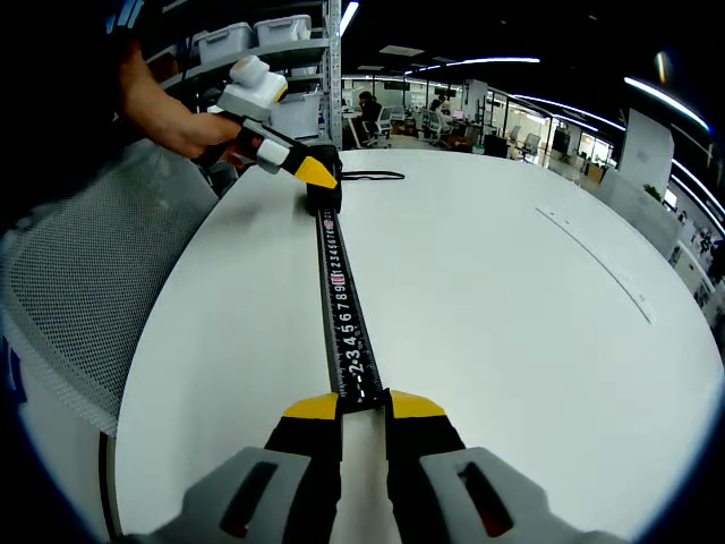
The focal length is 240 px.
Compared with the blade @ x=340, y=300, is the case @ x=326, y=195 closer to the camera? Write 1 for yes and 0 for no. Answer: 0
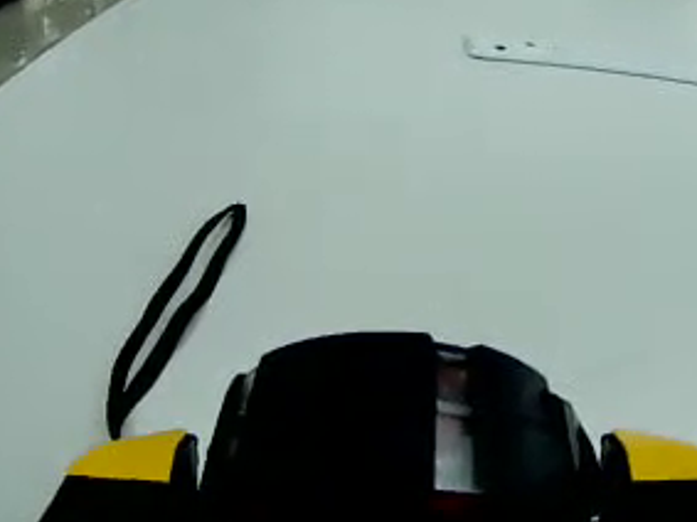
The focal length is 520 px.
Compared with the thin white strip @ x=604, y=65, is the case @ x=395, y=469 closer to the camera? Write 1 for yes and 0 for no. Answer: 1
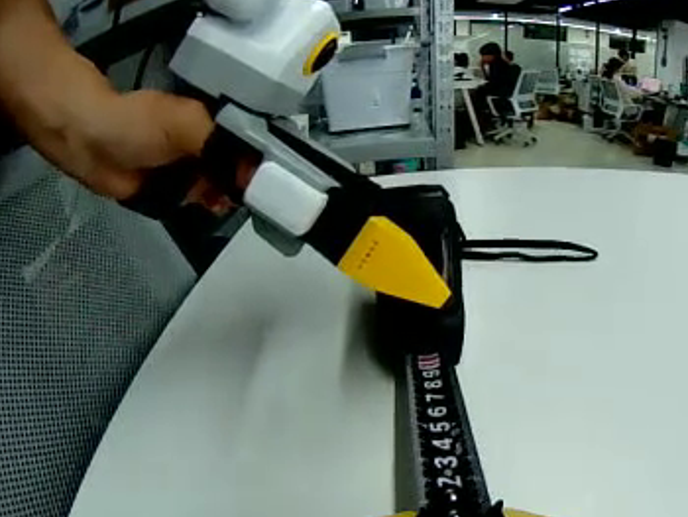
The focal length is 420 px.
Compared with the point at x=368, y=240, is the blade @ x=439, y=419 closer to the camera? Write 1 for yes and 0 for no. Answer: 1
